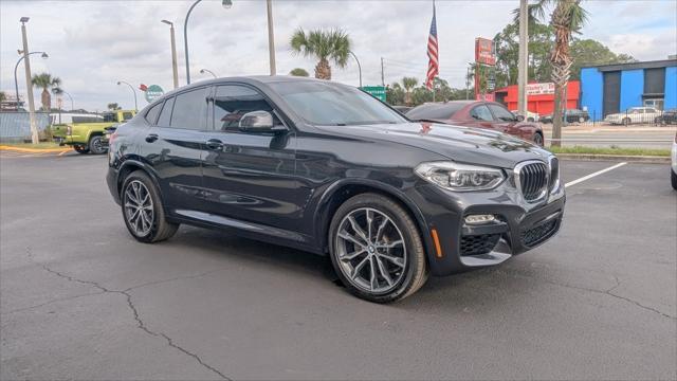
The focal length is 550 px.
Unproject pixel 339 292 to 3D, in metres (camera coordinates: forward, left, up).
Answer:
(4.27, 0.00, -0.79)

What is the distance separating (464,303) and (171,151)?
3138 mm

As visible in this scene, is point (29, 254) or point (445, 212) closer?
point (445, 212)

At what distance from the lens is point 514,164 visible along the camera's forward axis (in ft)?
12.8

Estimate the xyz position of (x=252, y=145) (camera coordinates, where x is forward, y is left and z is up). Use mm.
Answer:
(4664, 725, 378)

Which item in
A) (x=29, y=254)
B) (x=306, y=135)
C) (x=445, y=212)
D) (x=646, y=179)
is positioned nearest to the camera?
(x=445, y=212)

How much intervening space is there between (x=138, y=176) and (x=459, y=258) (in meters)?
3.65

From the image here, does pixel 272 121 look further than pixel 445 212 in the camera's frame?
Yes

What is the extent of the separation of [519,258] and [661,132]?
29489 millimetres

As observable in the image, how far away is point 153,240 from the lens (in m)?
5.87

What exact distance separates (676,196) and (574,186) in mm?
1562

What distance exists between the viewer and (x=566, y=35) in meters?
16.2

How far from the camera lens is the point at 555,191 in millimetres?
4398

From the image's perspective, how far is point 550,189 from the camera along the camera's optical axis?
14.1 feet

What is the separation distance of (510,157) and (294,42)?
79.5 feet

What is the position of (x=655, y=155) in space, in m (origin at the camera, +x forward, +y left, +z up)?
(12.80, -7.31, 0.82)

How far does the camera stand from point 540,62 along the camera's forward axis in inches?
2985

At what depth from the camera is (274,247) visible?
5625mm

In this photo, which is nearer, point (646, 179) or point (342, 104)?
point (342, 104)

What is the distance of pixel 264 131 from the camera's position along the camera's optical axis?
14.9ft

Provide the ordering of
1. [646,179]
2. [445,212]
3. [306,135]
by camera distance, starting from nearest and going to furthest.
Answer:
1. [445,212]
2. [306,135]
3. [646,179]

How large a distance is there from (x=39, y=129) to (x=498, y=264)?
39341 mm

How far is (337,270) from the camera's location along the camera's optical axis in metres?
4.21
